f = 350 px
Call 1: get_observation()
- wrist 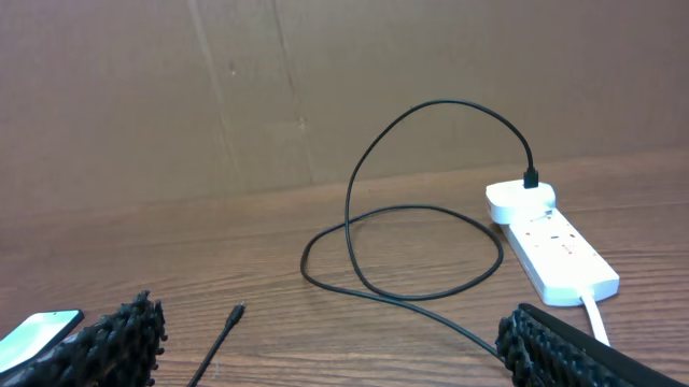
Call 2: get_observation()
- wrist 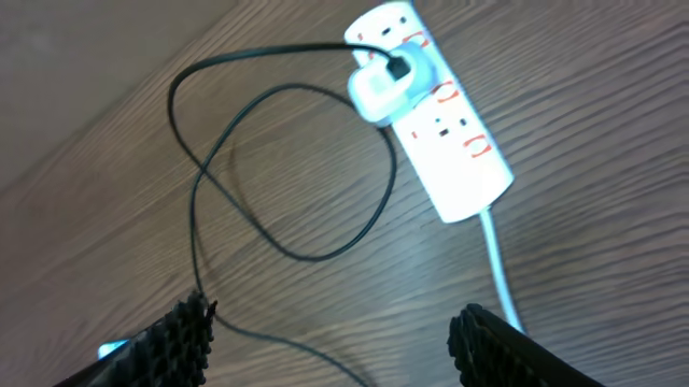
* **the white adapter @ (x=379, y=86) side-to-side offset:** Right by 0.030 metres
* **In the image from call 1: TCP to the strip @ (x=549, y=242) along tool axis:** 0.229 metres
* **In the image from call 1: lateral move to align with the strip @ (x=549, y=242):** Right by 0.210 metres
